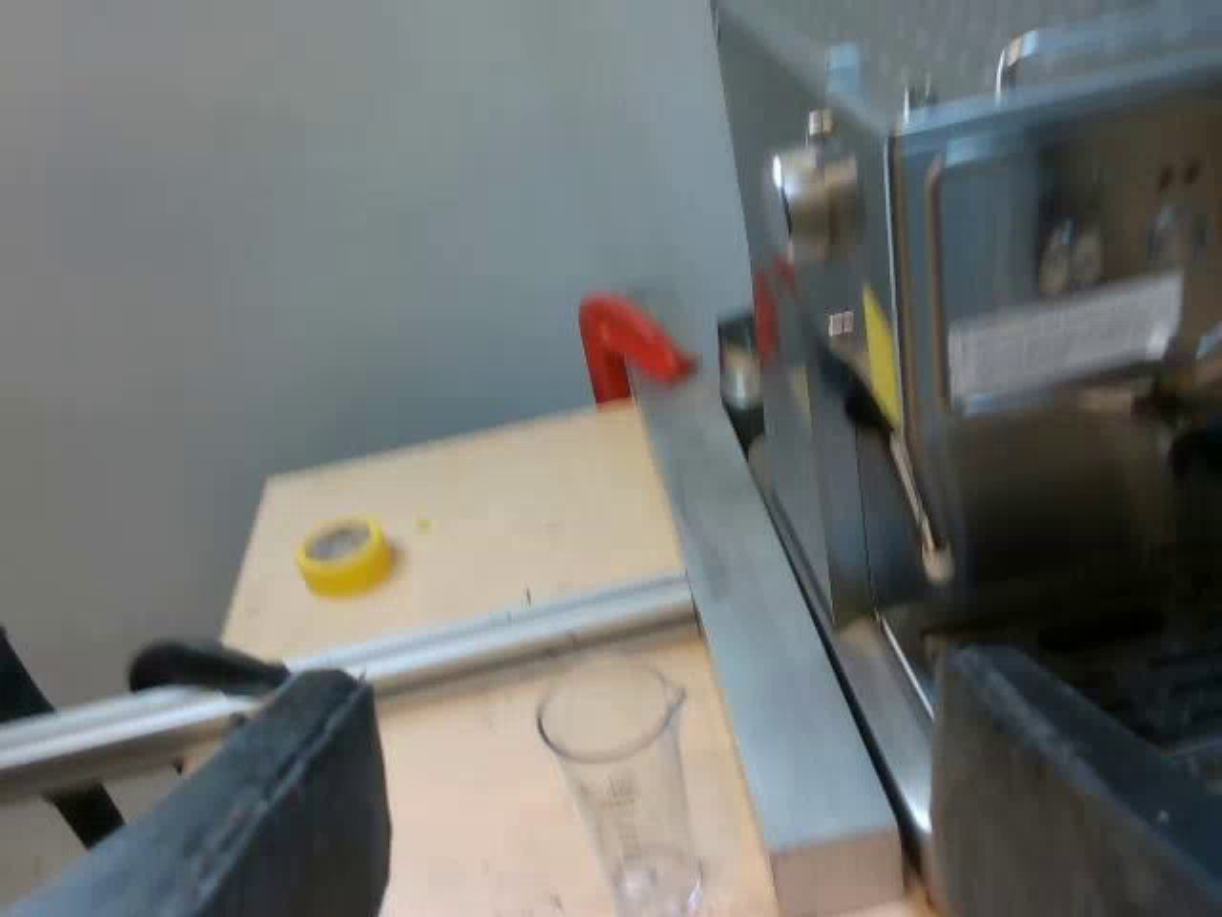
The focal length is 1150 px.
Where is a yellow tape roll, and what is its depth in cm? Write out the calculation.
Location: (346, 558)
Opposite edges: (304, 579), (384, 538)
Size in pixels = sqrt((384 - 304)**2 + (579 - 538)**2) = 90 px
Real size ~ 5.4 cm
Depth = focal length * real size / size in pixels = 1150 * 5.4 / 90 = 69.0 cm
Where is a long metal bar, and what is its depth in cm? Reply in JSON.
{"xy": [100, 740], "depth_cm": 62.2}
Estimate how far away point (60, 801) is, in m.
0.637
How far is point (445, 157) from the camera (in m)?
0.826
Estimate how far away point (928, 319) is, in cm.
32.9
